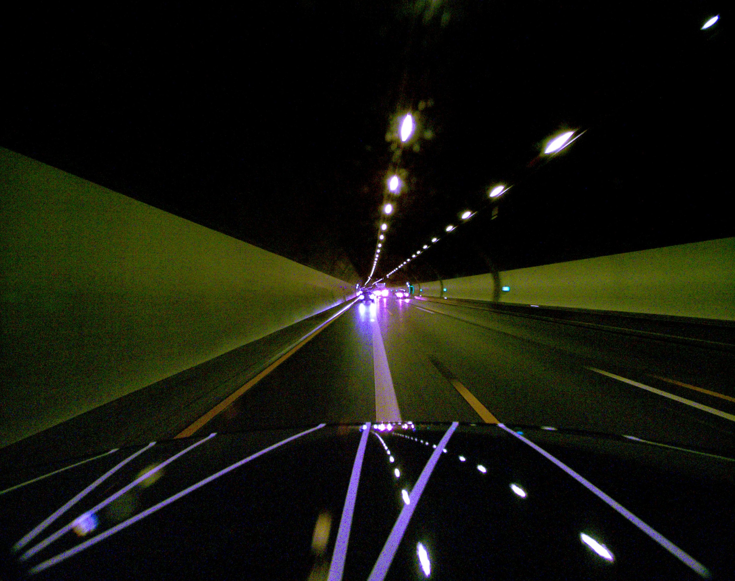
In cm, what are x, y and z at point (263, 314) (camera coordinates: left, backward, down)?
(369, -903, 73)

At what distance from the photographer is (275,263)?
33.5 ft

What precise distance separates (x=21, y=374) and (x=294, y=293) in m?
10.3

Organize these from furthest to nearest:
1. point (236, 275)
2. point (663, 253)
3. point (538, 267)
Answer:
point (538, 267) > point (663, 253) > point (236, 275)

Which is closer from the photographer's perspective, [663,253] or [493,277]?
[663,253]

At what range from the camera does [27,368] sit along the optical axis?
284 cm

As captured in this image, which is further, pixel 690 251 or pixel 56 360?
pixel 690 251

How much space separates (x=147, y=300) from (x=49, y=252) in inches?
59.4

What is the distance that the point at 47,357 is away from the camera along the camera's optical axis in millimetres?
3028

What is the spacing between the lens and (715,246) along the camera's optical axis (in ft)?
31.0

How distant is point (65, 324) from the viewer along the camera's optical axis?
326cm

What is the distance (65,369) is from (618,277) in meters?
19.7

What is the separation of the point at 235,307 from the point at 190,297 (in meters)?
1.90

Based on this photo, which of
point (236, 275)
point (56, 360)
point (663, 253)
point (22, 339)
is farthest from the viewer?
point (663, 253)

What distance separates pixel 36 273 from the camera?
3.00m

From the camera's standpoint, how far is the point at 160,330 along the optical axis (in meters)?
4.67

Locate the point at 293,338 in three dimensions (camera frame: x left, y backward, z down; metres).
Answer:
(2.62, -8.98, 1.57)

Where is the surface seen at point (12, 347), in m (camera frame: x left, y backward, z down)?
(3.82, -2.77, 0.58)

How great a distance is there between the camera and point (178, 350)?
4969 millimetres

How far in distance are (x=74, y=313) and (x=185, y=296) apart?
2.04 metres

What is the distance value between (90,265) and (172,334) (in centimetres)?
179

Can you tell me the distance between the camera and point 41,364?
297 cm

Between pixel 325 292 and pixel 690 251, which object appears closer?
pixel 690 251
